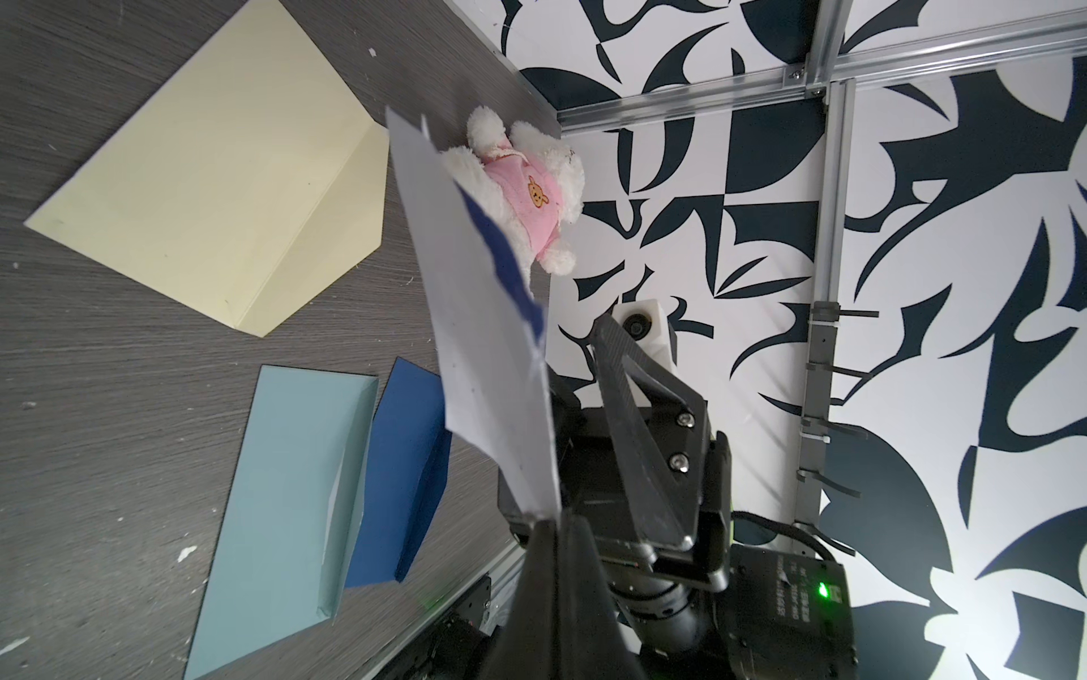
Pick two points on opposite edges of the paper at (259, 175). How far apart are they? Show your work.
Physical size ≈ 22.3 cm
Endpoints: (148, 286), (348, 88)
Size in pixels = sqrt((348 - 148)^2 + (286 - 88)^2) = 281 px
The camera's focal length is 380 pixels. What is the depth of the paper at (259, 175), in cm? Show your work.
Depth = focal length * physical size / size in pixels = 380 * 22.3 / 281 = 30.2 cm
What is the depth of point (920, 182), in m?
0.532
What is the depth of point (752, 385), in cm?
63.1
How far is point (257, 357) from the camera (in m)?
0.303
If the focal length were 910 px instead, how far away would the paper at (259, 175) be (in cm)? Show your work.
Depth = focal length * physical size / size in pixels = 910 * 22.3 / 281 = 72.2 cm
